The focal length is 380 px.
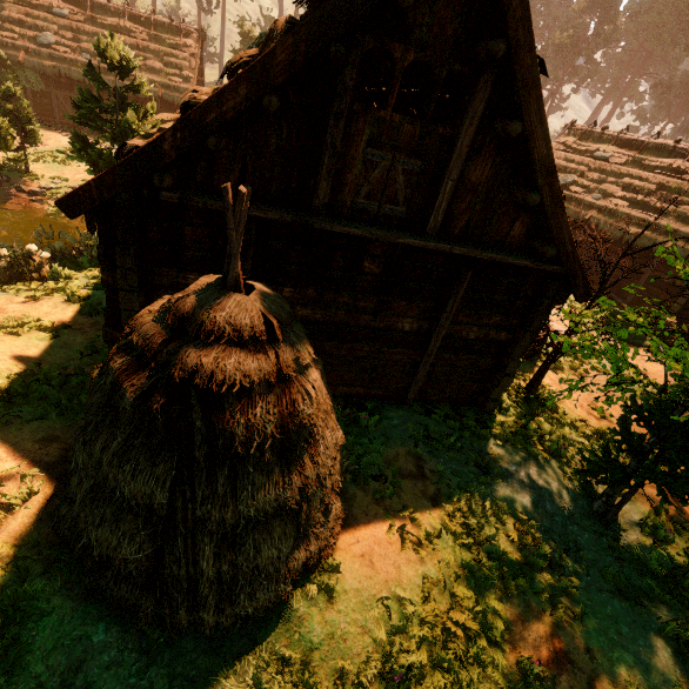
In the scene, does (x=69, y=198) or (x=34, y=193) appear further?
(x=34, y=193)

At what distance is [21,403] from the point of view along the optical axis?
545cm

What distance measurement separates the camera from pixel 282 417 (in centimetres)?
347

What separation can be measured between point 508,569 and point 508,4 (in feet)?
25.6

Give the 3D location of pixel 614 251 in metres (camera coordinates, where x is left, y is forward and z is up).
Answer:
(-14.38, 20.66, 4.97)

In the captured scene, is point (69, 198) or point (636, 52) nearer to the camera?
point (69, 198)

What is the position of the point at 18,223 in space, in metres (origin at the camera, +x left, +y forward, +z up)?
(13.83, 15.55, 5.09)

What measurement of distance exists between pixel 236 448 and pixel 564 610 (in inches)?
219

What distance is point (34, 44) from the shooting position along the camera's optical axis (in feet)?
78.5

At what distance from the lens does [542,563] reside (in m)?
6.02

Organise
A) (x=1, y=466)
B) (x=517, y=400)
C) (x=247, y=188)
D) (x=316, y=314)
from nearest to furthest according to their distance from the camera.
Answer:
(x=247, y=188), (x=1, y=466), (x=316, y=314), (x=517, y=400)

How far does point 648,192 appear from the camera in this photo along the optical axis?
67.2 ft

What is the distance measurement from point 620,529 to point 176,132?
10.2 metres

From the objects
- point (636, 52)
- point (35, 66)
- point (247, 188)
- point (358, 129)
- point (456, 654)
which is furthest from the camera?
point (636, 52)

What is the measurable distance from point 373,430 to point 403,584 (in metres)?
2.88

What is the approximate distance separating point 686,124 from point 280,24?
6043 centimetres

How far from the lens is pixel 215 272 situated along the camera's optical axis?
6227mm

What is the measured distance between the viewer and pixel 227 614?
370 cm

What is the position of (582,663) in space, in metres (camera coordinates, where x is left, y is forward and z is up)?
(-3.17, 5.08, -4.27)

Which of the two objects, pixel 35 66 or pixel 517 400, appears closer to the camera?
pixel 517 400

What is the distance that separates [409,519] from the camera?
5945 millimetres

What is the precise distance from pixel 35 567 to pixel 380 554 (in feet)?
13.1

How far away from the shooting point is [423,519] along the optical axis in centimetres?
598
